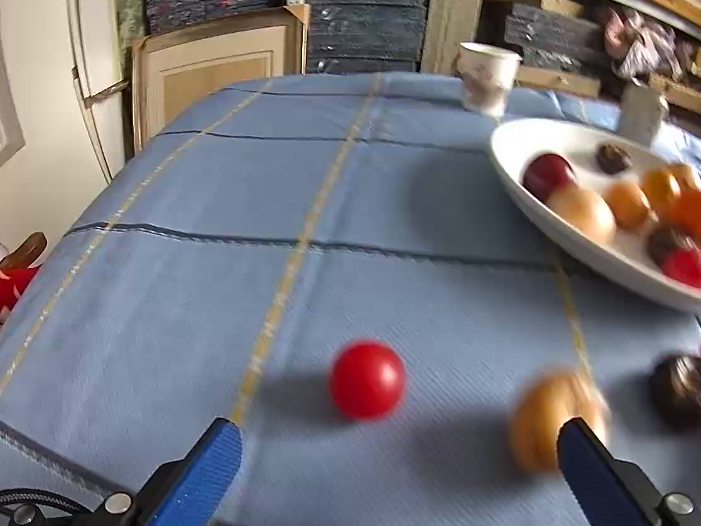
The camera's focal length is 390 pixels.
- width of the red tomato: 3.0 cm
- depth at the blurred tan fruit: 12.6 cm
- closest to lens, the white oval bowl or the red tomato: The red tomato
